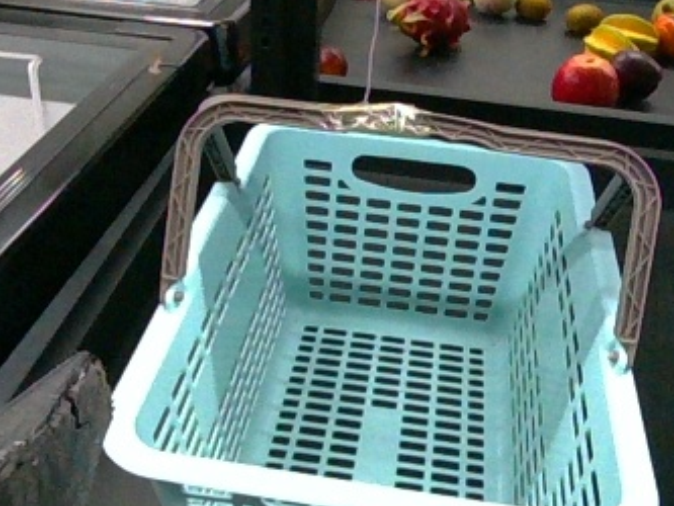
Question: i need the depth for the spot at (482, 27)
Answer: ~59.6 inches

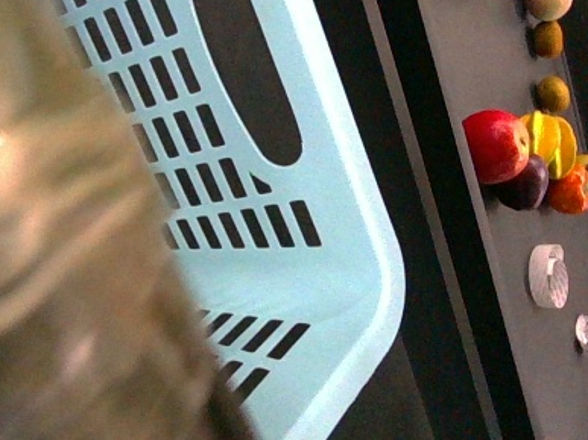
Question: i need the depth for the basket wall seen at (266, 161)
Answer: ~10.8 inches

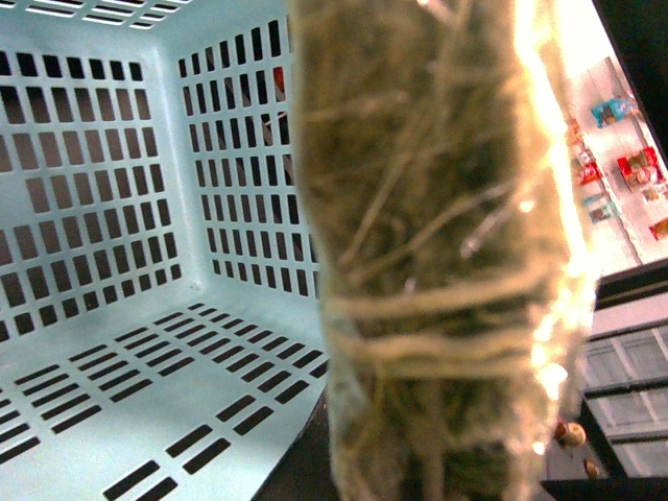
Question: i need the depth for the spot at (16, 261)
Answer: ~10.2 inches

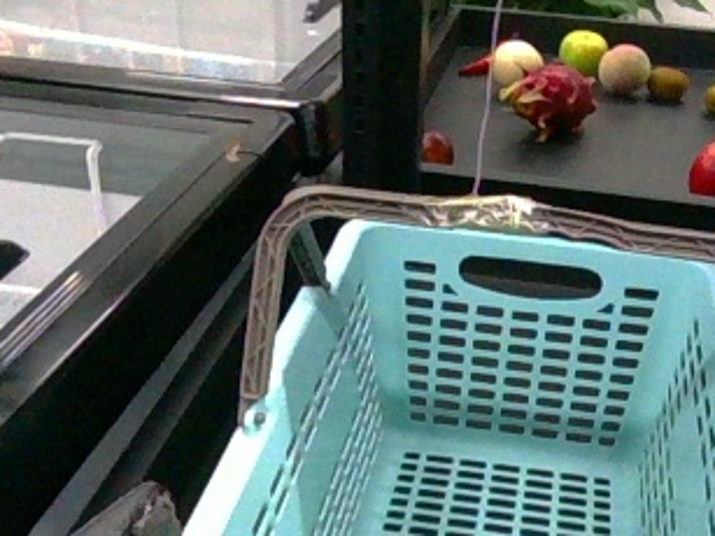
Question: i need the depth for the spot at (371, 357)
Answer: ~29.0 inches

